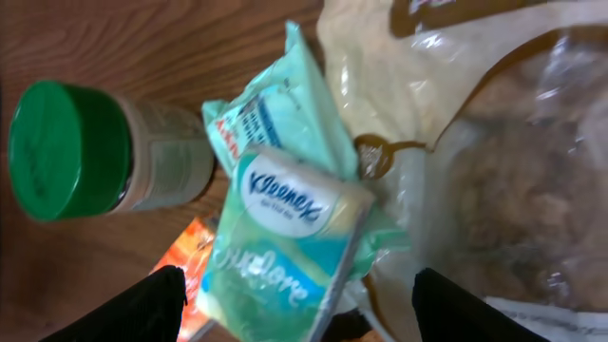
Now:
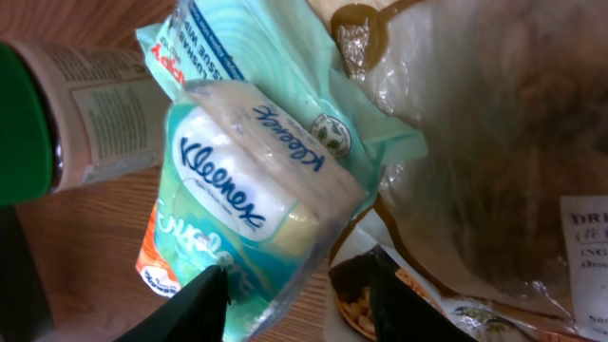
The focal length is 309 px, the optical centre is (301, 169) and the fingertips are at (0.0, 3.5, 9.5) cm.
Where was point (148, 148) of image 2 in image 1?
[184, 191]
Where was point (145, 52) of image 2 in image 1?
[207, 122]
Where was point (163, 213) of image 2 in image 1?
[221, 247]
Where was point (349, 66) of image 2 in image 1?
[362, 172]
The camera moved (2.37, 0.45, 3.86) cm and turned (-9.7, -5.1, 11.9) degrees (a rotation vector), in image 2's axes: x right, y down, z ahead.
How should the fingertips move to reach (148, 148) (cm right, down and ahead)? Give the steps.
In image 1: (184, 191)
Lens distortion: small
With the camera's turn undone = (184, 191) rotated by (9.7, 5.1, -11.9) degrees = (216, 159)
Parallax in x = 216 - 148 = 68 px
Pixels from centre = 216 - 301 = -85 px
Depth = (focal length · move right - pixels from centre · move ahead) / parallax = (309 · 2.37 - (-85) · 3.86) / 68 = (732.33 - (-328.1)) / 68 = 1060.43 / 68 = 15.6 cm
Right of the camera = (x - centre x) · depth / focal length = (148 - 301) · 15.6 / 309 = -7.7 cm
Down from the camera = (y - centre y) · depth / focal length = (148 - 169) · 15.6 / 309 = -1.1 cm
Offset = (right, down, depth) - fingertips = (-7.7, -1.1, 15.6) - (0.0, 3.5, 9.5) = (-7.7, -4.6, 6.1) cm
Between the fingers? no
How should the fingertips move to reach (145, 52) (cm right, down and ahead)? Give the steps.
In image 1: (207, 122)
Lens distortion: small
With the camera's turn undone = (207, 122) rotated by (9.7, 5.1, -11.9) degrees = (220, 87)
Parallax in x = 220 - 145 = 75 px
Pixels from centre = 220 - 301 = -81 px
Depth = (focal length · move right - pixels from centre · move ahead) / parallax = (309 · 2.37 - (-81) · 3.86) / 75 = (732.33 - (-312.66)) / 75 = 1044.99 / 75 = 13.9 cm
Right of the camera = (x - centre x) · depth / focal length = (145 - 301) · 13.9 / 309 = -7.0 cm
Down from the camera = (y - centre y) · depth / focal length = (52 - 169) · 13.9 / 309 = -5.3 cm
Offset = (right, down, depth) - fingertips = (-7.0, -5.3, 13.9) - (0.0, 3.5, 9.5) = (-7.0, -8.8, 4.4) cm
Between the fingers? no
